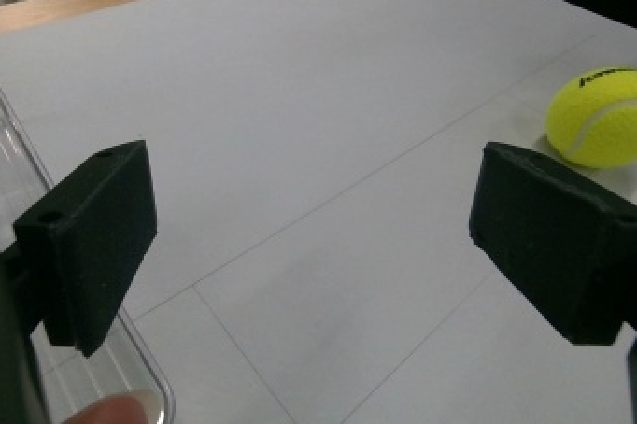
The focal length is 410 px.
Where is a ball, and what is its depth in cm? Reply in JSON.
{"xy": [608, 116], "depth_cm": 24.7}
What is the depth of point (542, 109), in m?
0.34
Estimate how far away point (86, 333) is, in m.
0.07
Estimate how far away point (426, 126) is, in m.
0.30
